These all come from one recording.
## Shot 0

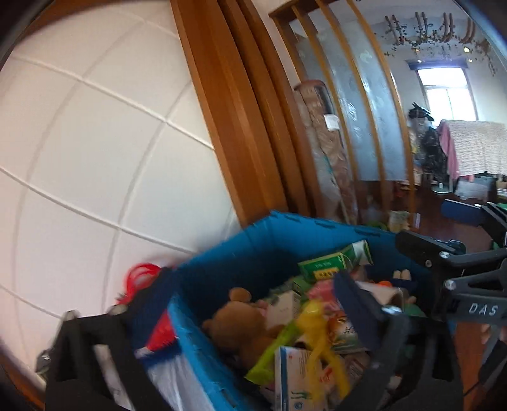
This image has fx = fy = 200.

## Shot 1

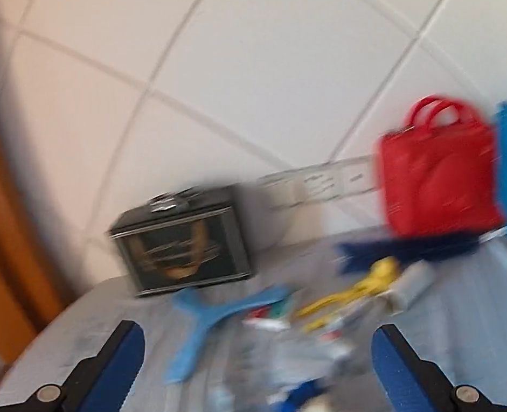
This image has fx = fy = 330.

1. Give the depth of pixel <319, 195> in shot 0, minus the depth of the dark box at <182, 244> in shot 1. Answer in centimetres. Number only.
32.7
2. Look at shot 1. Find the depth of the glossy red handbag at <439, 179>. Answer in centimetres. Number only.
54.4
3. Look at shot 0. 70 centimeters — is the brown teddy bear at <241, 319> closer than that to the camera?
yes
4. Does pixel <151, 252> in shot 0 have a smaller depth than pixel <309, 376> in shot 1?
no
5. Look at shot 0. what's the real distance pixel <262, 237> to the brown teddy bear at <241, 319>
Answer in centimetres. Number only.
31.9
